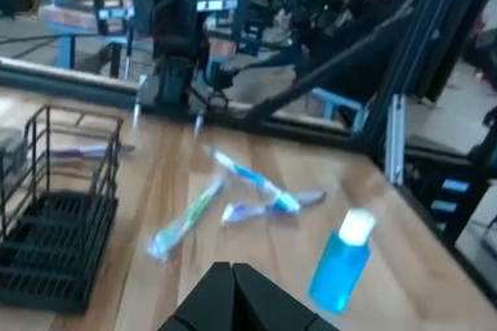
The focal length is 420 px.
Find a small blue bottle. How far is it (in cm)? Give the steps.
Position in the image: (346, 253)
Edges: (325, 250), (363, 268)
Span in pixels = √((363 − 325)² + (268 − 250)²) = 42 px
Actual span ≈ 3.3 cm
Distance = focal length × actual span / span in pixels = 420 × 3.3 / 42 = 33.0 cm
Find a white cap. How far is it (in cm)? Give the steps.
Position in the image: (358, 223)
Edges: (349, 243), (365, 209)
Span in pixels = √((365 − 349)² + (243 − 209)²) = 38 px
Actual span ≈ 3.0 cm
Distance = focal length × actual span / span in pixels = 420 × 3.0 / 38 = 33.2 cm
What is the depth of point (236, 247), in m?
0.42
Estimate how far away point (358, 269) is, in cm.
33.9
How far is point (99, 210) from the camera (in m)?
0.39
